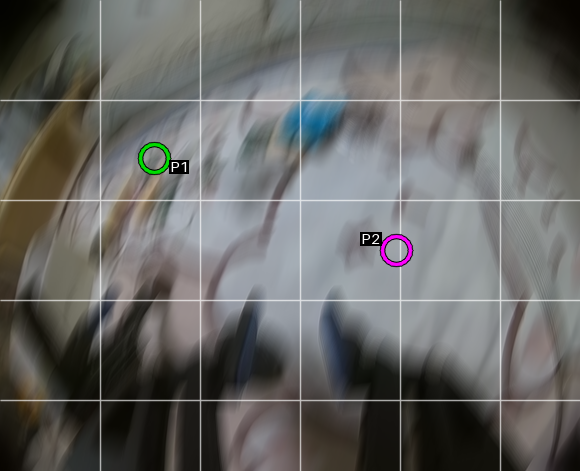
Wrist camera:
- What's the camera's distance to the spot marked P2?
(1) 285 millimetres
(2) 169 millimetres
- (2) 169 millimetres
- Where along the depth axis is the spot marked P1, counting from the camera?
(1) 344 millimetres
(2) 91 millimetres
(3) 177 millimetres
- (1) 344 millimetres
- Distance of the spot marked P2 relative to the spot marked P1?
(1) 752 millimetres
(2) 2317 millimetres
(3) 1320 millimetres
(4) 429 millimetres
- (4) 429 millimetres
